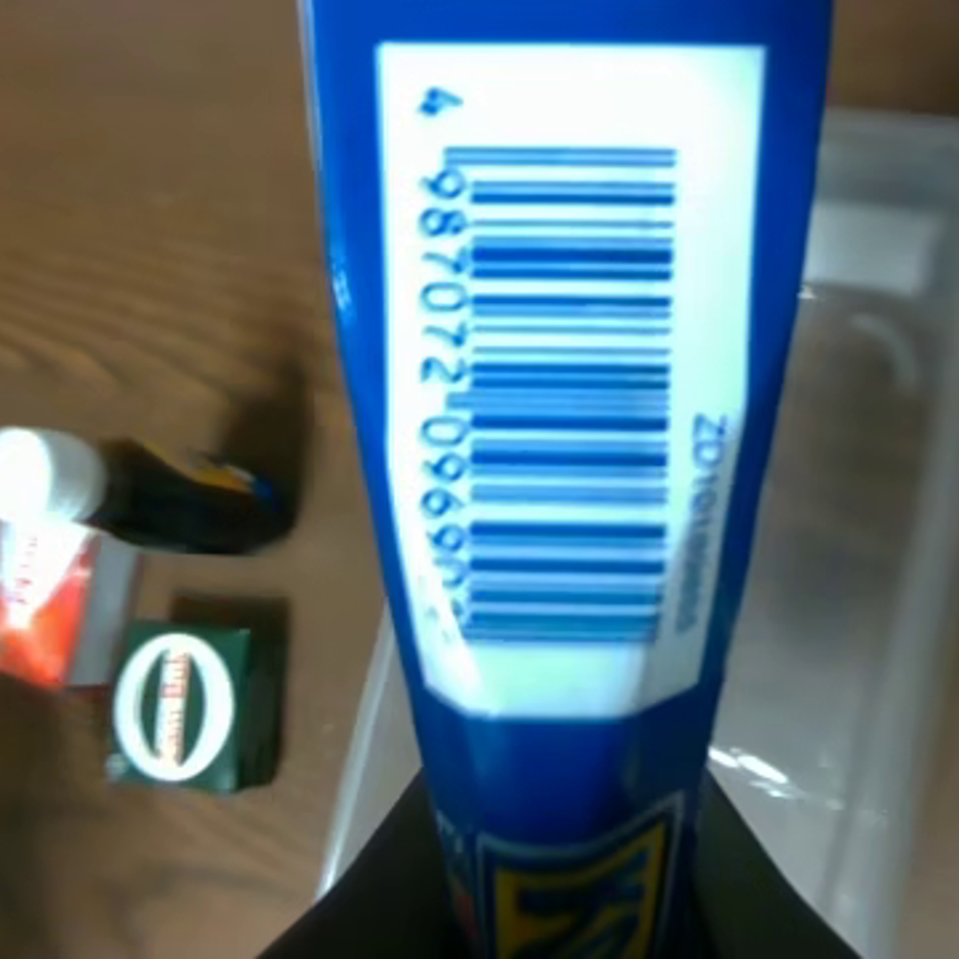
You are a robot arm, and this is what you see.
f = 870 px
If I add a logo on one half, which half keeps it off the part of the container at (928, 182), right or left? left
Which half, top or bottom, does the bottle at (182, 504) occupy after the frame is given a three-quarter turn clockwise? bottom
